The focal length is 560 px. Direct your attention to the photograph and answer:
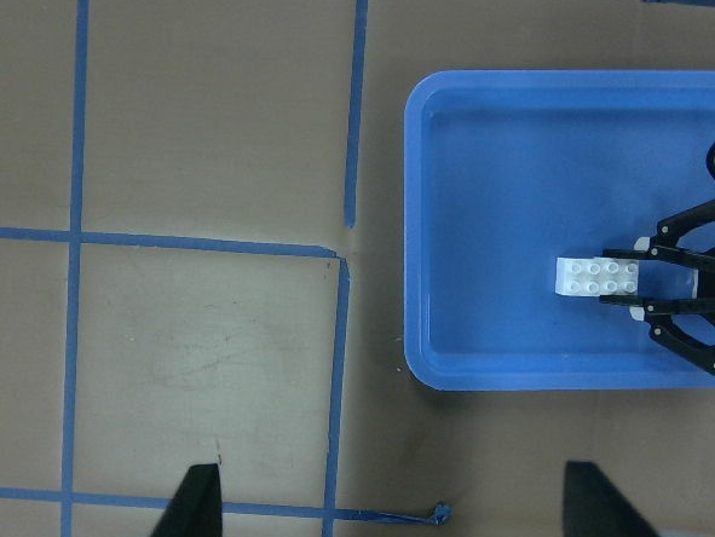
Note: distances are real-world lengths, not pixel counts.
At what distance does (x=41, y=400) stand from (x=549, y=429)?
18.16 inches

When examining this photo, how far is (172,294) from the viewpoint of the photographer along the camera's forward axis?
1.636 ft

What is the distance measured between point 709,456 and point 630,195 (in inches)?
9.90

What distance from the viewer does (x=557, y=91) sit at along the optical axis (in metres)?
0.460

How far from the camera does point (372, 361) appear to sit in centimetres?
50.4

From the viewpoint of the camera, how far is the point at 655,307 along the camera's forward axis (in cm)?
43.5

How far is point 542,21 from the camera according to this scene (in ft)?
1.586

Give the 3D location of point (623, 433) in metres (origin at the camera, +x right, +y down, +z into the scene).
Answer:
(0.242, 0.150, 0.511)

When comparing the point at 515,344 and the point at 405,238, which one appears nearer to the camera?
the point at 405,238

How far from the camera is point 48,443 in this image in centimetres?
50.8

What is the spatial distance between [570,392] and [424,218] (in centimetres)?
20.6

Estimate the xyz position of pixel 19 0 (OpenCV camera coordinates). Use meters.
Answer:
(-0.292, -0.232, 0.478)

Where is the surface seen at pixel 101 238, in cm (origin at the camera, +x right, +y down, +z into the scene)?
(-22.7, -2.6, 49.4)

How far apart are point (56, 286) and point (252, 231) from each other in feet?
0.597

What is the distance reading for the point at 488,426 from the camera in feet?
1.672

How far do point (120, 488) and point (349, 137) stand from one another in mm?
380

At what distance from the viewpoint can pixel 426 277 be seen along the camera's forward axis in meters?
0.496

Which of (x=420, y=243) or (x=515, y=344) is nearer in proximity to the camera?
(x=420, y=243)

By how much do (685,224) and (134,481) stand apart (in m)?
0.516

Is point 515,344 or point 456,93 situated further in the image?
point 515,344

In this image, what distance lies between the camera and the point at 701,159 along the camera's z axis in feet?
1.615
